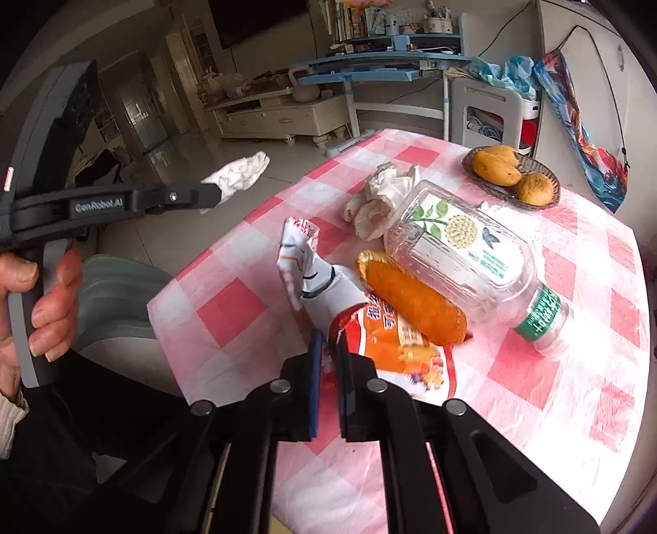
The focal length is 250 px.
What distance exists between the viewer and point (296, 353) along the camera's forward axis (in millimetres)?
180

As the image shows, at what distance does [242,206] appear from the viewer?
1188 mm

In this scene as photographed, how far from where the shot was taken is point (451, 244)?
145mm

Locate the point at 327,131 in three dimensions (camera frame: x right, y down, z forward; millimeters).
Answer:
(-3, -891, 1375)

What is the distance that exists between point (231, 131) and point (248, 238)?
2276mm

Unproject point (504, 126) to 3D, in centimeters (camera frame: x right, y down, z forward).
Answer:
(71.1, -60.3, 69.8)

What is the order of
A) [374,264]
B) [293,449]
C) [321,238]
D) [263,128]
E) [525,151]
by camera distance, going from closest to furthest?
1. [293,449]
2. [374,264]
3. [321,238]
4. [525,151]
5. [263,128]

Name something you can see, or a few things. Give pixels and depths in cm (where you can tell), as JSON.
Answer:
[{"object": "fruit basket", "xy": [546, 180]}, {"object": "orange food scrap", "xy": [415, 306], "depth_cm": 15.7}, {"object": "clear plastic bottle", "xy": [464, 250]}, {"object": "orange snack wrapper", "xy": [393, 341], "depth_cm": 14.1}]

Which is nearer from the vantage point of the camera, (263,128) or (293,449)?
(293,449)

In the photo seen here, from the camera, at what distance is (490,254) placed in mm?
131

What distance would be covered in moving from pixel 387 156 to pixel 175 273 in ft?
3.31

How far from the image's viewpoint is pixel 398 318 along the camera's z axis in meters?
0.16

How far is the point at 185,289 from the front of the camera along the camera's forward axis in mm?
242

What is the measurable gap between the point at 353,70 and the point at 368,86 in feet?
1.68

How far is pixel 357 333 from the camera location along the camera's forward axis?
0.455 feet

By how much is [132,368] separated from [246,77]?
8.337 ft

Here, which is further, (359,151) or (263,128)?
(263,128)

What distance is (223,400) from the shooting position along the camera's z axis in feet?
0.53
